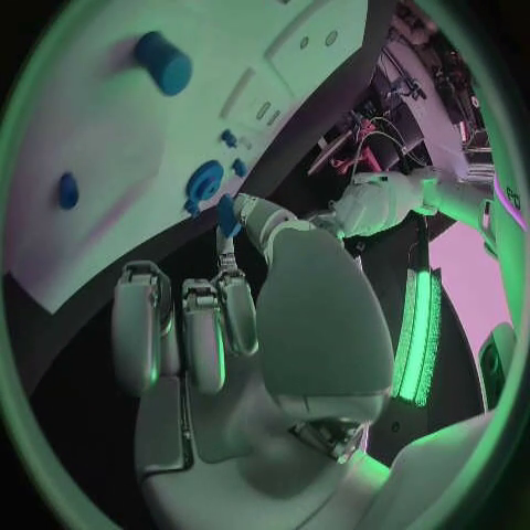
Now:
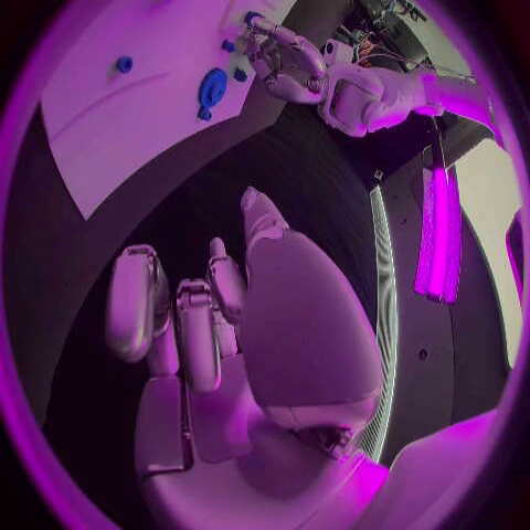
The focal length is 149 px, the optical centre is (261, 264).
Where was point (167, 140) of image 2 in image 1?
[144, 235]
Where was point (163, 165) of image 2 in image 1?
[140, 253]
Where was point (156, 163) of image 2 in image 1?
[130, 255]
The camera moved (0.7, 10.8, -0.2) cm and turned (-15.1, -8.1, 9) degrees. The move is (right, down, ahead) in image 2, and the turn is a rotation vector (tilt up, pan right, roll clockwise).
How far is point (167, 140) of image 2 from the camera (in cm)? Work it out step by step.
In image 1: (144, 235)
Lens distortion: too large to triangulate
Depth ≈ 18.5 cm
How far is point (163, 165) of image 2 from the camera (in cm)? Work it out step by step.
In image 1: (140, 253)
Lens distortion: too large to triangulate
Depth ≈ 21.9 cm
